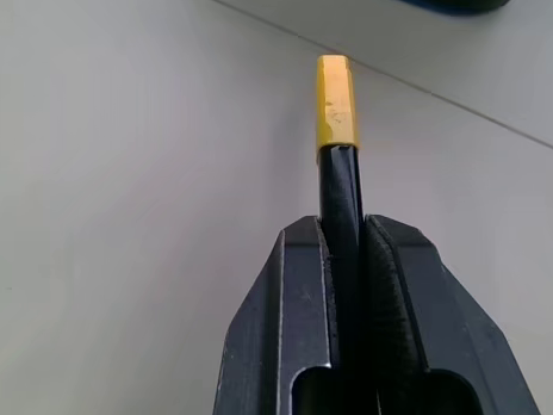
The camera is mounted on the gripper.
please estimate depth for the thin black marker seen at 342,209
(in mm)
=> The depth is 93 millimeters.
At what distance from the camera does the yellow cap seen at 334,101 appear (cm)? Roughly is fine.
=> Around 11 centimeters.
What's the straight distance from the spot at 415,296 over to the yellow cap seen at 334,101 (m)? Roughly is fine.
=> About 0.06 meters apart.
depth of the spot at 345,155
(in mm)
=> Looks like 101 millimeters.
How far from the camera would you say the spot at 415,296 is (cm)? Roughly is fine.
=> It's 6 centimeters away.
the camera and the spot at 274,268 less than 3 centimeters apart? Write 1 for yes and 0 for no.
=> 0
